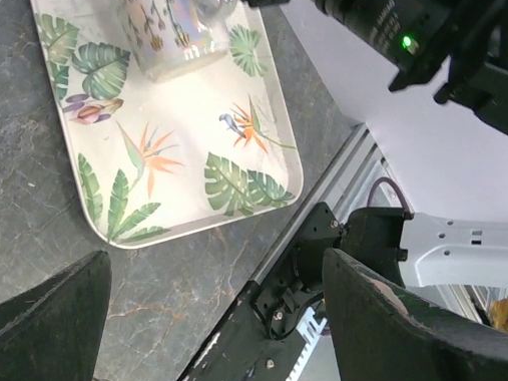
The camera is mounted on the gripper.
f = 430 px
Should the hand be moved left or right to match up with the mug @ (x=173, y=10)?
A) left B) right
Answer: A
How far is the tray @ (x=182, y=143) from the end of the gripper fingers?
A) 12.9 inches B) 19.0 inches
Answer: A
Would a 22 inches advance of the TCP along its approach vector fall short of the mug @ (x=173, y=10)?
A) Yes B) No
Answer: B
